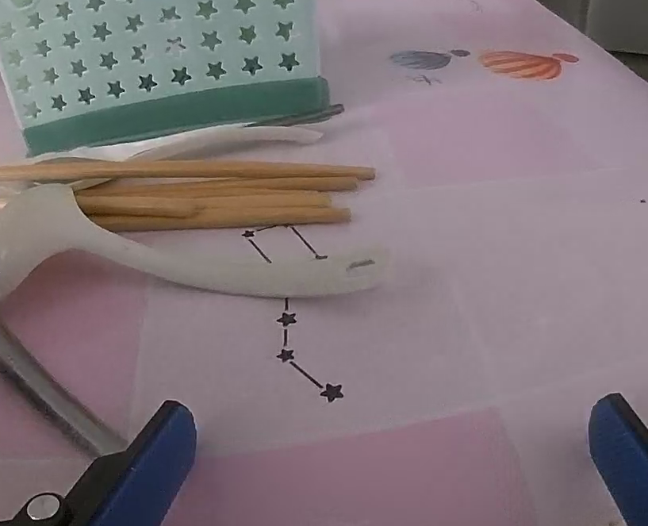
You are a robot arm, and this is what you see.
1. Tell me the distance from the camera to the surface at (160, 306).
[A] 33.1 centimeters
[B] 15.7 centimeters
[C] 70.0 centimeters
[B]
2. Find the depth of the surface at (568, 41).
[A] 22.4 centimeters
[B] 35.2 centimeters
[B]
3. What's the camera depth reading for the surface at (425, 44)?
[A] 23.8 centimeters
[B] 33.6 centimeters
[B]
